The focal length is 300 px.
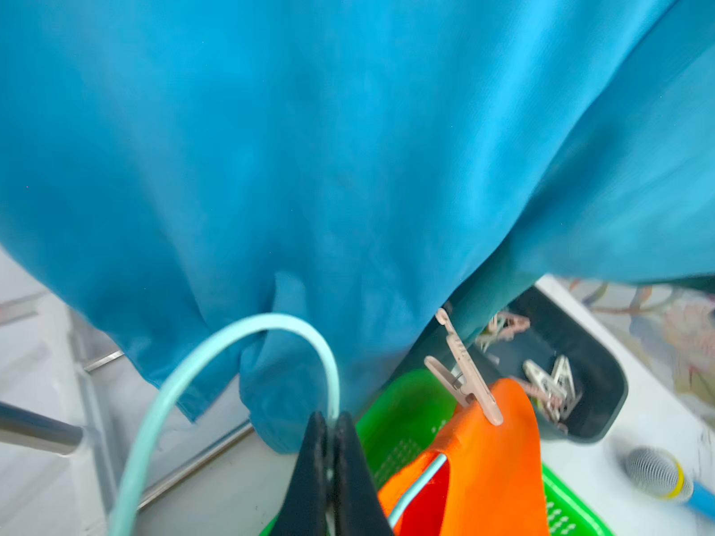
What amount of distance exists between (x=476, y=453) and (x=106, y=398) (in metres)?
0.401

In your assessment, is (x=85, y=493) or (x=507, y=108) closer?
(x=507, y=108)

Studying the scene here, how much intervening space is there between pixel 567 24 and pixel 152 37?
0.521ft

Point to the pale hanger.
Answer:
(261, 320)

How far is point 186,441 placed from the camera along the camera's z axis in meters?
0.335

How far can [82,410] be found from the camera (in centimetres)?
29.6

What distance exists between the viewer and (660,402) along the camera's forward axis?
49.7 centimetres

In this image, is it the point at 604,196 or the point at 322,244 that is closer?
the point at 604,196

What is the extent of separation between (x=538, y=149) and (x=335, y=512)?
14.8 centimetres

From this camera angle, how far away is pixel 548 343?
50.4 centimetres

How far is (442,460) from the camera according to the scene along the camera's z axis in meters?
0.155

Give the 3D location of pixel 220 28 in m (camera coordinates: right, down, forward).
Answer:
(-0.062, -0.101, 0.128)

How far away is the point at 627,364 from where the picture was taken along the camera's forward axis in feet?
1.720

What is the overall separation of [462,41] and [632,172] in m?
0.085

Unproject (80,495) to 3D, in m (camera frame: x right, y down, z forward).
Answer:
(-0.254, 0.195, 0.259)

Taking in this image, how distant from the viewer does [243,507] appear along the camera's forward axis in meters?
0.318

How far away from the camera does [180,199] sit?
0.179m
